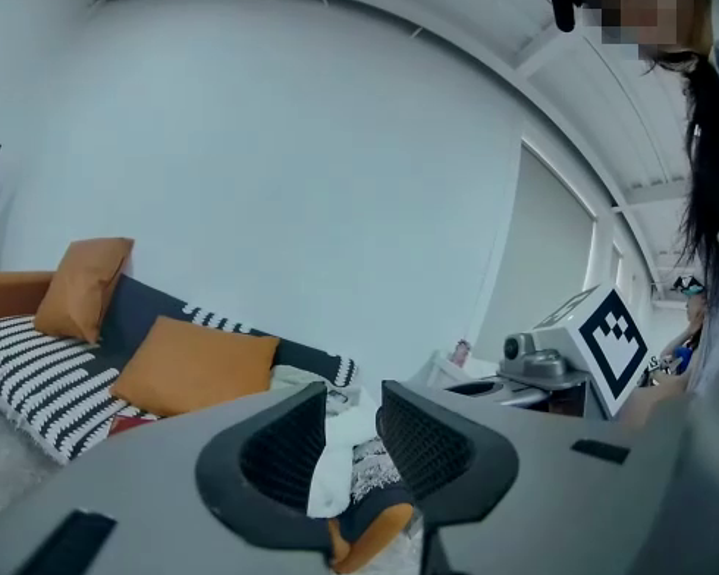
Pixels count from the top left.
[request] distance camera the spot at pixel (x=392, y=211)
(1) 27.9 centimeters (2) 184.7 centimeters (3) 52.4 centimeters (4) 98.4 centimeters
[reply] 4
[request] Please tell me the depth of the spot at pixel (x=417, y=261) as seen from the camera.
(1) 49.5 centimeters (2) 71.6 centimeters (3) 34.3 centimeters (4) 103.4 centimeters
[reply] 4
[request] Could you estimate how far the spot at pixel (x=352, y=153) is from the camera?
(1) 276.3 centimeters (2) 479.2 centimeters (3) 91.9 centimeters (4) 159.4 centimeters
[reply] 3
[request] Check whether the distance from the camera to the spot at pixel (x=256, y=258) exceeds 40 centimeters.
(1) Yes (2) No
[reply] 1
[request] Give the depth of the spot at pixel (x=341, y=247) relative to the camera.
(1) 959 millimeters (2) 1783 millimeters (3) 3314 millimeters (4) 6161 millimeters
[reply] 1
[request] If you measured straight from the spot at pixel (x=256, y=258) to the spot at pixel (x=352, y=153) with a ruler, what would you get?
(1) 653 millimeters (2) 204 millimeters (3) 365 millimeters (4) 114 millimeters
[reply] 1
